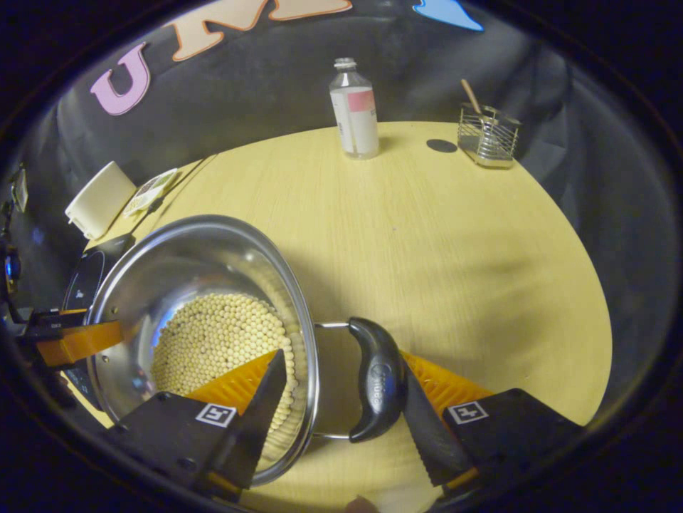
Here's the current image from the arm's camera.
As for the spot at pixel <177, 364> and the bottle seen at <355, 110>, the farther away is the bottle seen at <355, 110>.
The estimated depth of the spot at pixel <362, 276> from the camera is 209 millimeters.
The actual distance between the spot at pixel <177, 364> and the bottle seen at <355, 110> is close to 414 millimeters.
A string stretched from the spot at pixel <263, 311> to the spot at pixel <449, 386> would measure 170 millimeters.
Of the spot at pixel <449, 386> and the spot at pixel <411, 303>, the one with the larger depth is the spot at pixel <411, 303>.
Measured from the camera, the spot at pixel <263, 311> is 199 millimeters away.
